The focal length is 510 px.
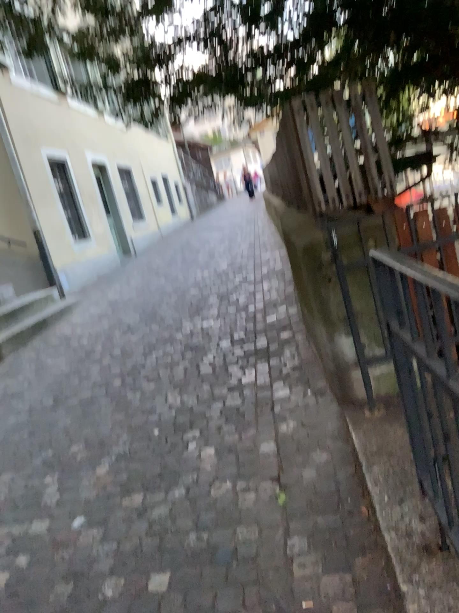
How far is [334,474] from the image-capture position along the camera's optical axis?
2.19m

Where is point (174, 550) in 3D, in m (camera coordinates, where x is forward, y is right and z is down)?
(1.96, -0.21, 0.96)

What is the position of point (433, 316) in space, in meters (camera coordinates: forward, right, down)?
(1.12, 0.45, 0.04)

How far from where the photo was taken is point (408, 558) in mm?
1499

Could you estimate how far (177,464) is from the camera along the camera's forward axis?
8.38 feet

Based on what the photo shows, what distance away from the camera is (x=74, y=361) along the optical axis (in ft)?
13.8

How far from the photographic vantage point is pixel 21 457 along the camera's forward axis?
117 inches

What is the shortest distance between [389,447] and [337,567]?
60cm

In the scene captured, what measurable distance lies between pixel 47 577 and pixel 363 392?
1.62 meters

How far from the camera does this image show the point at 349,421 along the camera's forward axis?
2.53m

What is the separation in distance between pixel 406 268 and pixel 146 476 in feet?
6.07

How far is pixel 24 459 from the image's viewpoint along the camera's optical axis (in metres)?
2.93

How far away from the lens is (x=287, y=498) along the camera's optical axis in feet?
6.79

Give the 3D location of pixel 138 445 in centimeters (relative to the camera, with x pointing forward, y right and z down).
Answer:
(285, -50, 81)

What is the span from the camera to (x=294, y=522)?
76.2 inches

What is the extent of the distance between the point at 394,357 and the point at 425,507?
1.72ft
